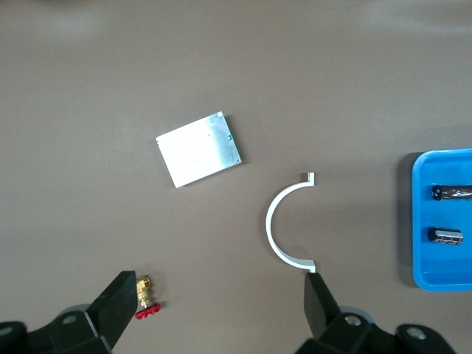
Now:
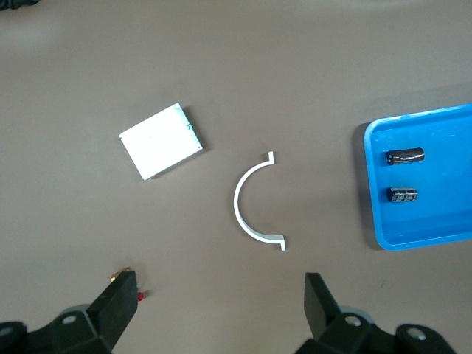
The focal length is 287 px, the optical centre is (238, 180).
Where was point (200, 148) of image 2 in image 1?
[239, 161]
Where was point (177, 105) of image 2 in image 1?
[220, 113]
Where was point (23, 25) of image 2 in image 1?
[70, 14]
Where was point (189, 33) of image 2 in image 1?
[240, 39]
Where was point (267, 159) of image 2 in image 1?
[306, 180]
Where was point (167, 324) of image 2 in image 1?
[181, 338]
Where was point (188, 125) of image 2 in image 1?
[229, 136]
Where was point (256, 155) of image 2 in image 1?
[295, 175]
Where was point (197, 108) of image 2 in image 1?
[239, 118]
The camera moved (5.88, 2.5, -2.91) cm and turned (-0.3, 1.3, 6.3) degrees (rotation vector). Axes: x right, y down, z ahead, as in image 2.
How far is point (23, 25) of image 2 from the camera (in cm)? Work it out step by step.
Match in image 1: (70, 14)
Lens distortion: small
With the camera's turn undone = (70, 14) rotated by (0.3, -1.3, -6.3) degrees = (43, 30)
Shift in x = 43 - 23 = 20 px
Pixels from centre = 43 - 238 = -195 px
Depth = (focal length · move right - pixels from centre · move ahead) / shift = (287 · 5.88 - (-195) · (-2.91)) / 20 = (1687.56 - 567.45) / 20 = 1120.11 / 20 = 56.0 cm
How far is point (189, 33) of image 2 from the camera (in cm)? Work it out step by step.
Match in image 1: (240, 39)
Lens distortion: small
With the camera's turn undone = (240, 39) rotated by (0.3, -1.3, -6.3) degrees = (218, 38)
Shift in x = 218 - 189 = 29 px
Pixels from centre = 218 - 238 = -20 px
Depth = (focal length · move right - pixels from centre · move ahead) / shift = (287 · 5.88 - (-20) · (-2.91)) / 29 = (1687.56 - 58.2) / 29 = 1629.36 / 29 = 56.2 cm
